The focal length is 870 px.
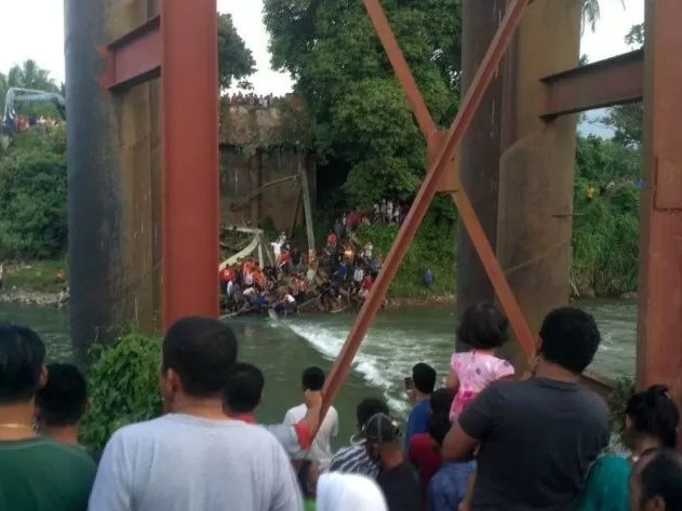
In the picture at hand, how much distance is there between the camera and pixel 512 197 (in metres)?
7.51

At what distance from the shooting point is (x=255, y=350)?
60.9ft

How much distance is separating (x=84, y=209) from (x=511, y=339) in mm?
4032

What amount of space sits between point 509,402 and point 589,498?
46 centimetres

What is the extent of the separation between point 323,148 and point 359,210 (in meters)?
2.38

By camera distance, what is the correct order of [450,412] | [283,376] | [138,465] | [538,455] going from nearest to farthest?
[138,465]
[538,455]
[450,412]
[283,376]

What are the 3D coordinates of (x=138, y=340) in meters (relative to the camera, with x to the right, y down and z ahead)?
(-1.22, 0.52, 5.24)

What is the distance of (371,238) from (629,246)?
9.79m

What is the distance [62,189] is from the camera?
3034cm

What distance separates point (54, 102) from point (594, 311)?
21.4 m

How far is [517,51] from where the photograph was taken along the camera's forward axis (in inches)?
289

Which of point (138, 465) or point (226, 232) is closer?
point (138, 465)

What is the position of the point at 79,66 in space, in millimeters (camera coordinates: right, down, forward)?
(-2297, -1661, 7625)

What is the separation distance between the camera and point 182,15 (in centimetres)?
463

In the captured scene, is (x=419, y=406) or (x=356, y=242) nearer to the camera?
(x=419, y=406)

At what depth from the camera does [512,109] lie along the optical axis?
7.26 meters

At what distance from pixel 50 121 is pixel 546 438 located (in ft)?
119

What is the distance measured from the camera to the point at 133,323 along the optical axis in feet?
24.4

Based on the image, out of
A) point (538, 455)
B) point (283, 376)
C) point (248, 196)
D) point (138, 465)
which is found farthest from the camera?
point (248, 196)

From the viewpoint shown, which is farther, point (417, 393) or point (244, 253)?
point (244, 253)

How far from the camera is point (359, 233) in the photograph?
28.7m

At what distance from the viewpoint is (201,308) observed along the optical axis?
4792 millimetres

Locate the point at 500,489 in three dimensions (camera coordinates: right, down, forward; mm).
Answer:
(509, 747, 2767)
